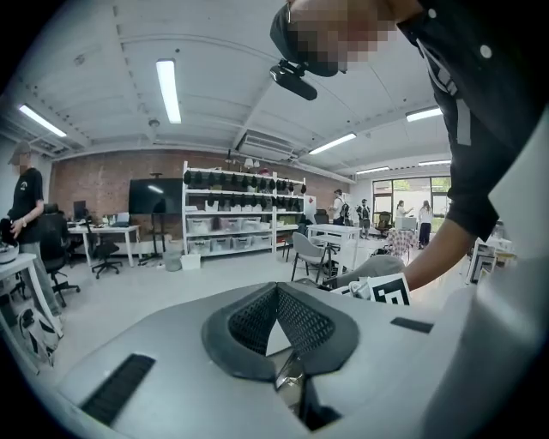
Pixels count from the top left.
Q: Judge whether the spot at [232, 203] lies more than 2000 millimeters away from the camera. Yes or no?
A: Yes
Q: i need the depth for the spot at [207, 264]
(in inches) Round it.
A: 91 inches from the camera.
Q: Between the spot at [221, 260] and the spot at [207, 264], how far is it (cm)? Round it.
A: About 34 centimeters apart.
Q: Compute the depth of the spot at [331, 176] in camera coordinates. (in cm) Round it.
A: Approximately 462 centimeters.
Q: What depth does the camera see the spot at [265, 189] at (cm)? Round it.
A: About 309 centimeters from the camera.
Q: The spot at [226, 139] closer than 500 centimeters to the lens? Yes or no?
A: Yes
